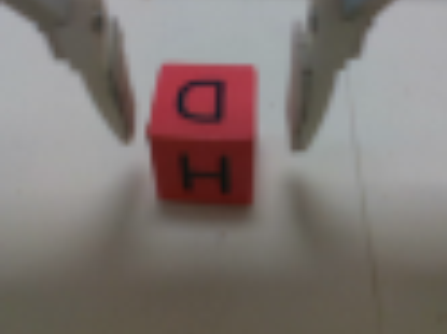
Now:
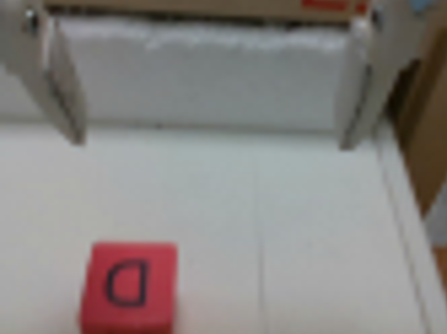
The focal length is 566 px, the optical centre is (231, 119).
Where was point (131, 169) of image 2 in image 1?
[201, 22]
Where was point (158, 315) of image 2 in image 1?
[238, 130]
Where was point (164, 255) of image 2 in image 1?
[243, 76]
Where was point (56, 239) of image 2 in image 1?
hidden
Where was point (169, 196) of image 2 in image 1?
[243, 48]
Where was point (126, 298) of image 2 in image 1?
[200, 114]
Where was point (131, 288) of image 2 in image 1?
[206, 104]
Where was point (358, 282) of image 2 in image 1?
out of view
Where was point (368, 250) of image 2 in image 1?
out of view
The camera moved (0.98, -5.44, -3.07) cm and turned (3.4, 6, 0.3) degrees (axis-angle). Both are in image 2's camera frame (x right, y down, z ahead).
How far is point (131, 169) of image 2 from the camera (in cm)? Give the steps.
Same point in image 1: (201, 22)
Lens distortion: small
With the camera's turn undone = (201, 22) rotated by (-3.4, -6, -0.3) degrees = (141, 56)
Disparity in y = 56 - 169 = -113 px
Pixels from centre = 56 - 119 = -63 px
Depth = (focal length * move down - pixels from centre * move ahead) / disparity = (566 * (-5.44) - (-63) * (-3.07)) / (-113) = (-3079.04 - 193.41) / (-113) = -3272.45 / (-113) = 29.0 cm
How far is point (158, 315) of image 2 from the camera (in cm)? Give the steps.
Same point in image 1: (238, 130)
Lens distortion: small
With the camera's turn undone = (238, 130) rotated by (-3.4, -6, -0.3) degrees = (179, 164)
Disparity in y = 164 - 315 = -151 px
Pixels from centre = 164 - 119 = 45 px
Depth = (focal length * move down - pixels from centre * move ahead) / disparity = (566 * (-5.44) - 45 * (-3.07)) / (-151) = (-3079.04 - (-138.15)) / (-151) = -2940.89 / (-151) = 19.5 cm
